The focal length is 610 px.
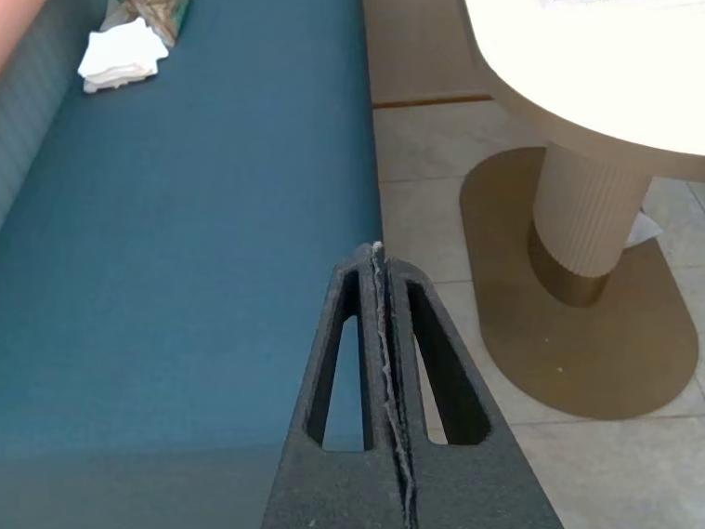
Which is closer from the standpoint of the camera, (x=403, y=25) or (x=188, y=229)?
(x=188, y=229)

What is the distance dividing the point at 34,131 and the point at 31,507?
539 mm

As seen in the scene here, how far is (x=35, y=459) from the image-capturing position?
549 mm

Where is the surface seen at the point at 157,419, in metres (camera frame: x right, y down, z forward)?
(-0.186, 0.148, 0.561)

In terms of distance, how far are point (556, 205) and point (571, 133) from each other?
0.732m

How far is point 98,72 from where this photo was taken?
96.9 centimetres

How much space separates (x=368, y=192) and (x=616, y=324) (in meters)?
0.629

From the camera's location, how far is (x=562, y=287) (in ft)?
3.865

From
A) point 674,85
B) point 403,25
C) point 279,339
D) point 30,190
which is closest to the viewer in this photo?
point 674,85

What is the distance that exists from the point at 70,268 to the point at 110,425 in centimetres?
23.6

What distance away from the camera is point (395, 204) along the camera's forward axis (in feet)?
4.609

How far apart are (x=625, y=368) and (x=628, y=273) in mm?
227

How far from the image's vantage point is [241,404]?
1.877 ft

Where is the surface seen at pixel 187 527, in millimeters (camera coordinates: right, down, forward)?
(-203, 322, 718)

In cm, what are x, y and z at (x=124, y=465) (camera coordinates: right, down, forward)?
(-21.8, 19.2, 56.1)

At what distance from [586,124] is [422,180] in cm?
107.2

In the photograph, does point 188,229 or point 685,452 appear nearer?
point 188,229

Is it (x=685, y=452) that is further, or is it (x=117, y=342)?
(x=685, y=452)

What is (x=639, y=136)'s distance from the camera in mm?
374

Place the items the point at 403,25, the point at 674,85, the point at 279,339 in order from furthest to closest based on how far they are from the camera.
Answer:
the point at 403,25 → the point at 279,339 → the point at 674,85

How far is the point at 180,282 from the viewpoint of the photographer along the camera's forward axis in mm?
683

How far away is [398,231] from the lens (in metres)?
1.343

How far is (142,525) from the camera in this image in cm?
70.7
